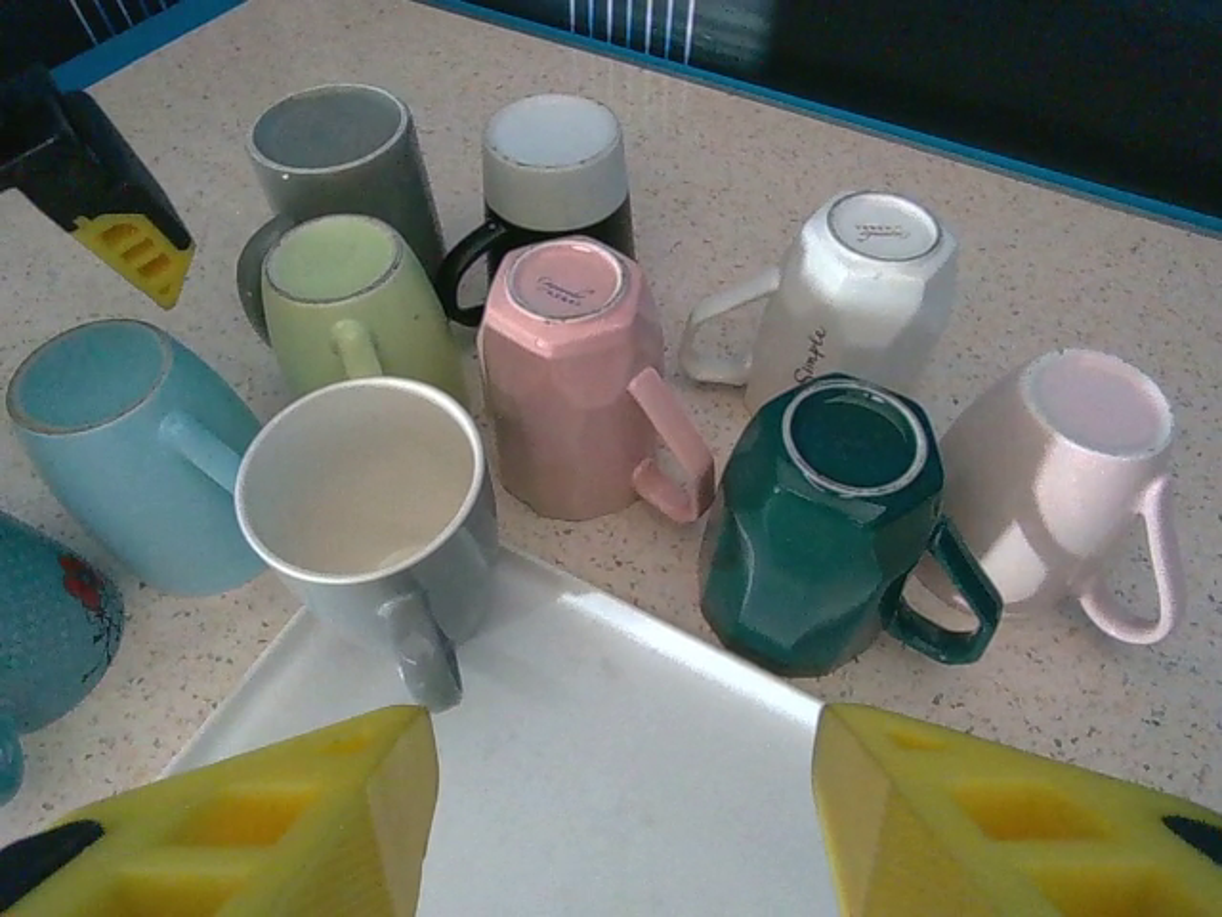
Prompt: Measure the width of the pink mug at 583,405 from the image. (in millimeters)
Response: 73 millimetres

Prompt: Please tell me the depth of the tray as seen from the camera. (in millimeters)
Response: 290 millimetres

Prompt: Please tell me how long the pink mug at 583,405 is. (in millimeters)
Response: 124 millimetres

